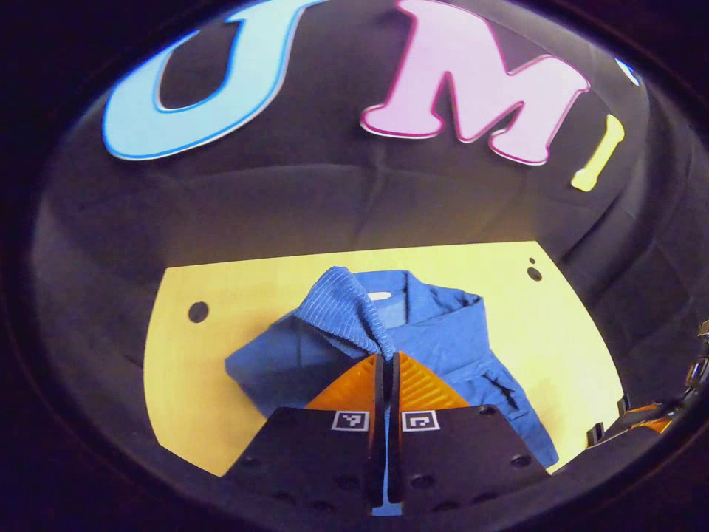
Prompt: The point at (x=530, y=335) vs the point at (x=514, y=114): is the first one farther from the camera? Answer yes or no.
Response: Yes.

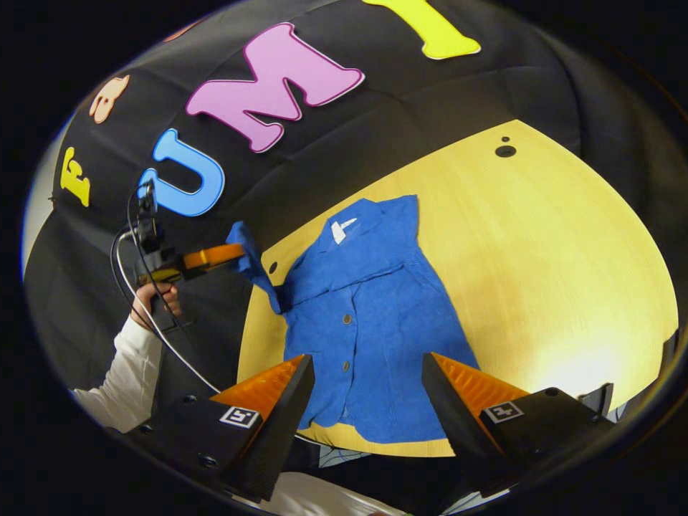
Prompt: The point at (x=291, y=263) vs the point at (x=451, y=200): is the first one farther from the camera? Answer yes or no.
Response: Yes.

